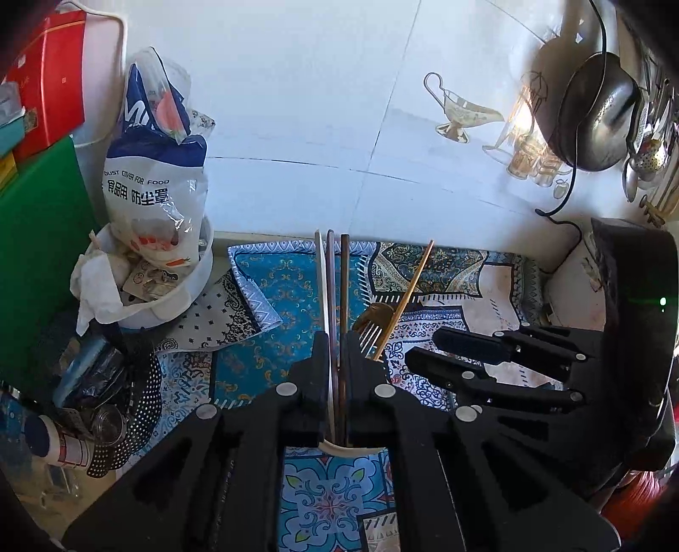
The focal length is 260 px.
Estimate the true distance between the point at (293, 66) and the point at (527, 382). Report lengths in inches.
about 23.6 inches
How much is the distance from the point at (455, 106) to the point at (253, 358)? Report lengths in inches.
about 16.3 inches
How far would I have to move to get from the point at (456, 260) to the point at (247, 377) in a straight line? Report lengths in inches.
about 15.8 inches
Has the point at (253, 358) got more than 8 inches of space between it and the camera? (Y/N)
Y
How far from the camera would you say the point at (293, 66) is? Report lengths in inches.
about 8.5 inches
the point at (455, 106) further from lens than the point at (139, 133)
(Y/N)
Y
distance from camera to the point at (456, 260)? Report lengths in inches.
about 17.9 inches
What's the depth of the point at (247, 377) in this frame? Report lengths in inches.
about 11.4 inches
